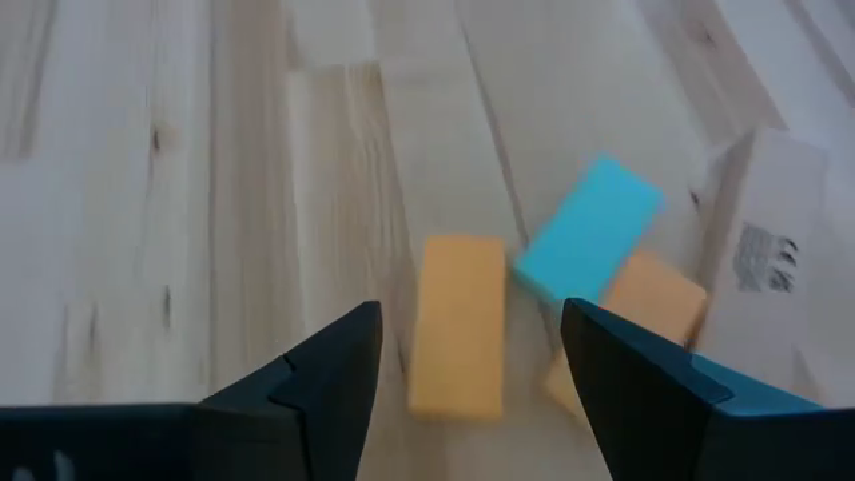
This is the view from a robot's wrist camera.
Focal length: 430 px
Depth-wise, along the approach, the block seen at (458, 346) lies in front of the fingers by 3 centimeters.
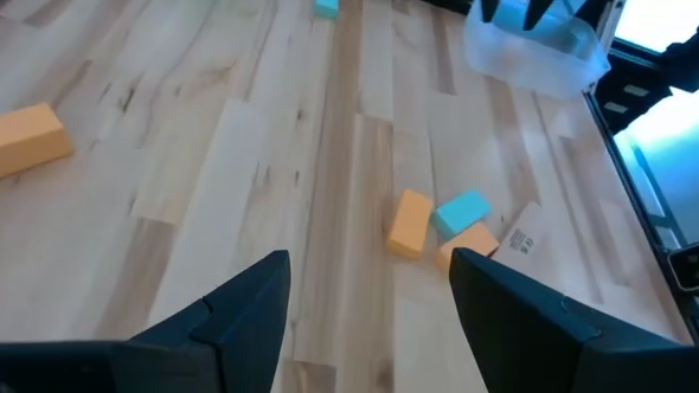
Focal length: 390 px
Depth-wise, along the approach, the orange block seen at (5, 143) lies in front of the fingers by 16 centimeters.
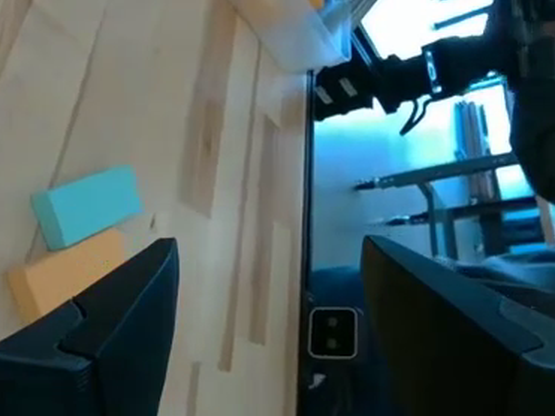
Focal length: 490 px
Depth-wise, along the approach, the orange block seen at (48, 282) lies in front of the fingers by 10 centimeters.
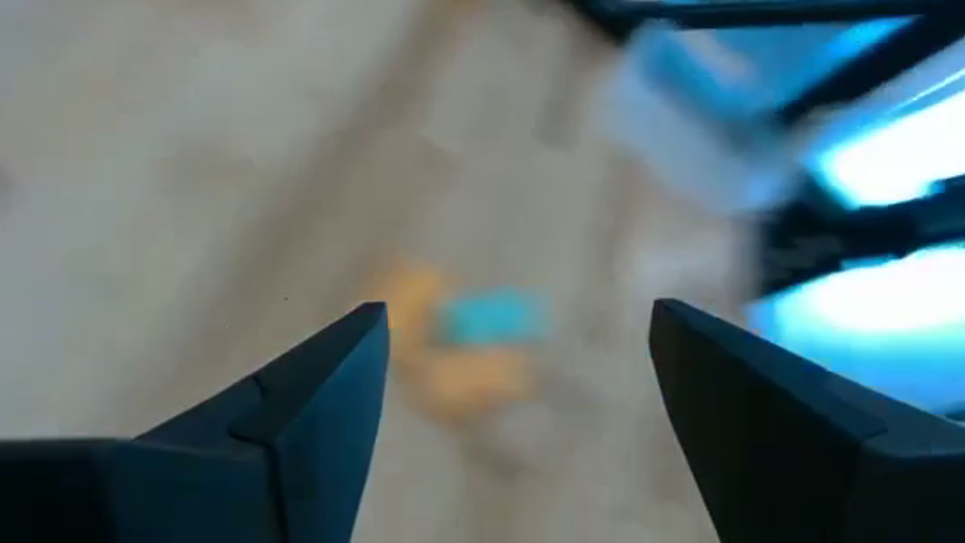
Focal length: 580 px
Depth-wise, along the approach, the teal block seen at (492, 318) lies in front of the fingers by 22 centimeters.
